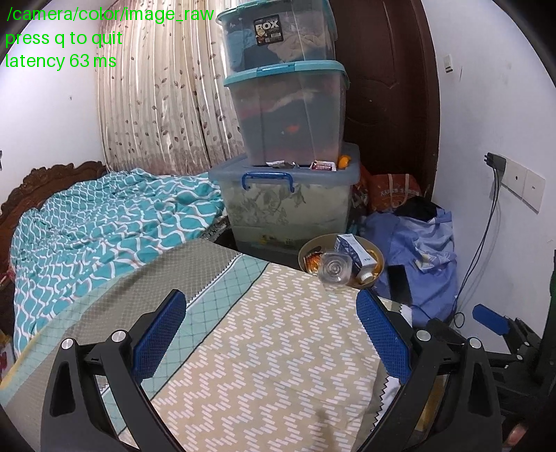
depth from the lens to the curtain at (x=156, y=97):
123.1 cm
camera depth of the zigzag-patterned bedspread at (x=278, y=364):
27.0 cm
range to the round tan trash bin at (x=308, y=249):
57.2 cm
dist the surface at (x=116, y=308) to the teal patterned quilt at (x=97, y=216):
103.1 cm
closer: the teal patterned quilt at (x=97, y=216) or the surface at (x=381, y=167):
the teal patterned quilt at (x=97, y=216)
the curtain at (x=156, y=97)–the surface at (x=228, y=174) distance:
132.0 cm
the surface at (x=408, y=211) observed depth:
86.8 cm
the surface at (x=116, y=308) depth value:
38.3 cm
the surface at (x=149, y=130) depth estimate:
138.7 cm
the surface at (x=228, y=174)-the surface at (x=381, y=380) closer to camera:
the surface at (x=381, y=380)
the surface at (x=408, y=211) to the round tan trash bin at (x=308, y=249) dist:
64.9 cm
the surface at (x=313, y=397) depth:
21.7 cm
